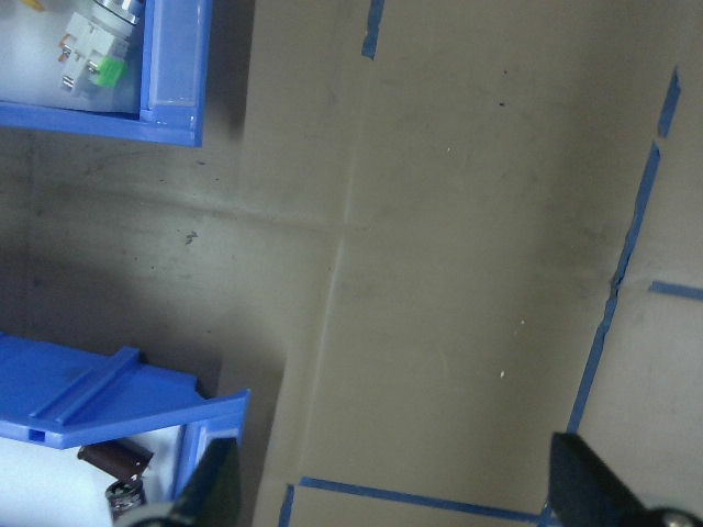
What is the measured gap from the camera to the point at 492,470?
463mm

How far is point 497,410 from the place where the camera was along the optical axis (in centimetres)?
44.6

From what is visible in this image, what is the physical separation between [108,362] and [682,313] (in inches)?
18.57

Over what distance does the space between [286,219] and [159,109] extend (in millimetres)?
124

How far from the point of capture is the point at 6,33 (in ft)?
1.20

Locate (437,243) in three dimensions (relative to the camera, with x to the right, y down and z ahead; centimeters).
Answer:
(6.6, -1.6, 41.0)

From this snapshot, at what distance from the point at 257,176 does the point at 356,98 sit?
97mm

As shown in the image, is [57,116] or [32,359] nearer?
[57,116]

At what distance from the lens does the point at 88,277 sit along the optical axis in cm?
42.1

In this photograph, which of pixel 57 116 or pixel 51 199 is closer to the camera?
pixel 57 116

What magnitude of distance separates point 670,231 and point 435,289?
193 mm

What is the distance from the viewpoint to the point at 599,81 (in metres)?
0.38

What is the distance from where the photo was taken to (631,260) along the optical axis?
412mm

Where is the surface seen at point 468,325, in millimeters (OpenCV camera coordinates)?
(94, 53, 427)

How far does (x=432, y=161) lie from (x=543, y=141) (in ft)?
0.28

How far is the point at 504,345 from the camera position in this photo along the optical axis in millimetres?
431

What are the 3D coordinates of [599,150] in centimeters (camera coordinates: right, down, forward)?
(18.8, -8.6, 39.2)

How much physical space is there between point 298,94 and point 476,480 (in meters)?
0.37

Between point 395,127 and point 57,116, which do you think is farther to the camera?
point 395,127

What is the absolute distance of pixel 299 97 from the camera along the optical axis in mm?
385

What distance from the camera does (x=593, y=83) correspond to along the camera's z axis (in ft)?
1.25
